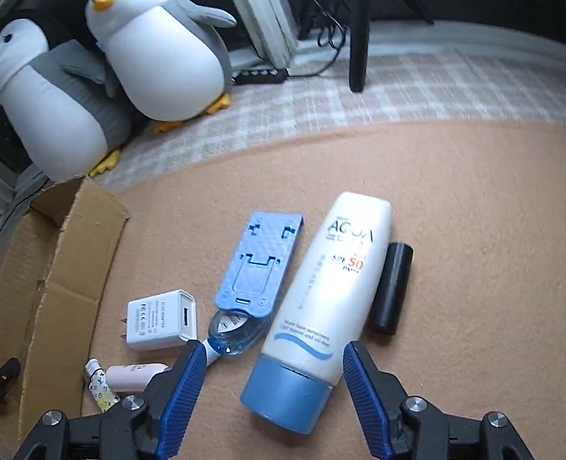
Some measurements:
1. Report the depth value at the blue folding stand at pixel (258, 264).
18.0 centimetres
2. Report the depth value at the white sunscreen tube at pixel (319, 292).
14.8 centimetres
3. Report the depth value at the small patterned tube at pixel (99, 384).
17.3 centimetres
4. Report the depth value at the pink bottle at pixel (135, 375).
16.1 centimetres
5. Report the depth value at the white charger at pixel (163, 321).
17.1 centimetres
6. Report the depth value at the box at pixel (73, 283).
19.3 centimetres
